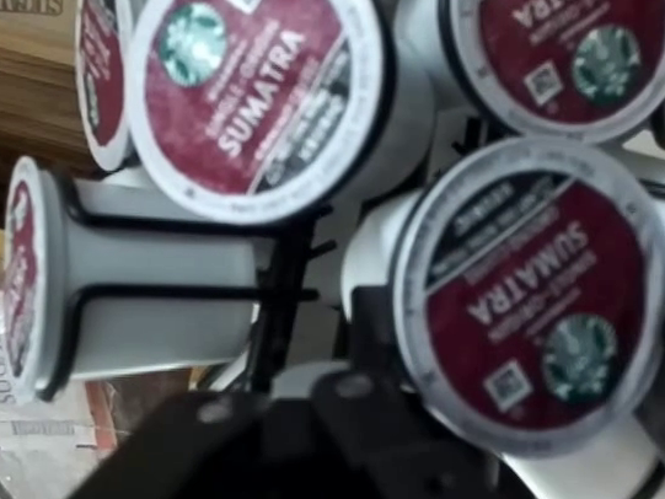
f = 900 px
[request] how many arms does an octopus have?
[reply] eight arms
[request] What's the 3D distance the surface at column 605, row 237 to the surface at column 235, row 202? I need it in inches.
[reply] 2.4in
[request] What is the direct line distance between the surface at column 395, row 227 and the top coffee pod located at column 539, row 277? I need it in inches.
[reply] 1.0in
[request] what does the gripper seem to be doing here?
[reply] it looks like it's reaching toward a wire rack to take or place a coffee pod.
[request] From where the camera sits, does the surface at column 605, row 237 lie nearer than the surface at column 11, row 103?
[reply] Yes
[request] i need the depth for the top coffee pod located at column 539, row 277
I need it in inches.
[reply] 5.7in
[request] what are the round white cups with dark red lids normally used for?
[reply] they're used in a machine to brew a single cup of coffee.
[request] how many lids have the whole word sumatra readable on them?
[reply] two
